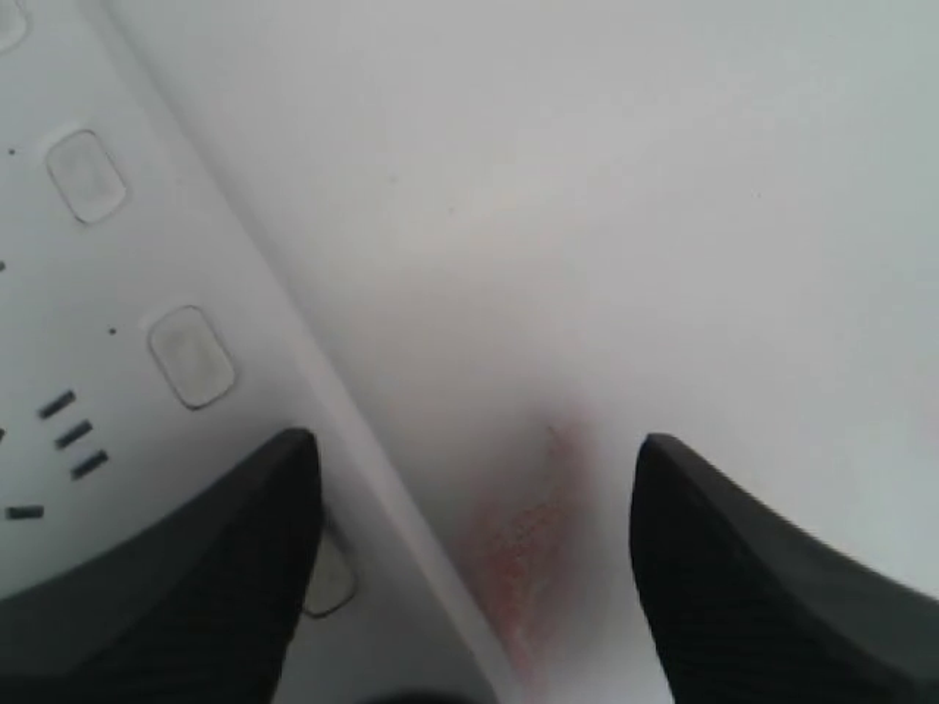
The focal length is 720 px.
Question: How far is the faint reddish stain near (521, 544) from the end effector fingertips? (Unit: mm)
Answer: Roughly 22 mm

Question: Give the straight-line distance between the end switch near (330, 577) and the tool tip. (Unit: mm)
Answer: Roughly 26 mm

